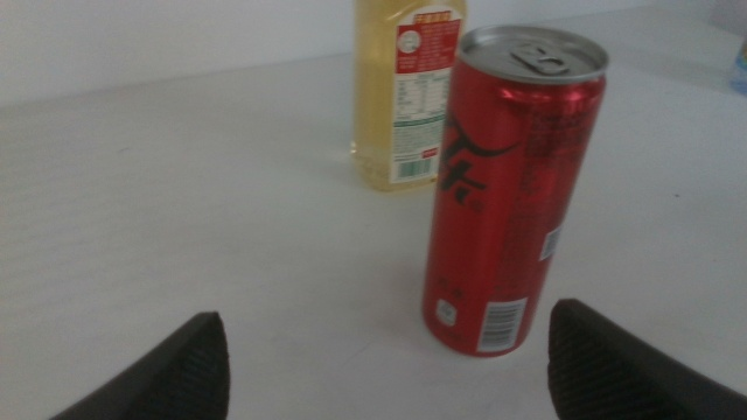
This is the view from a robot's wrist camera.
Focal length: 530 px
How wide should I open the fingers to get around the can at (528, 76)? [cm]
approx. 5.2 cm
What's your best estimate of how long the can at (528, 76) is? [cm]
approx. 15.3 cm
How far back from the lens is the can at (528, 76)? [cm]
approx. 17.4 cm
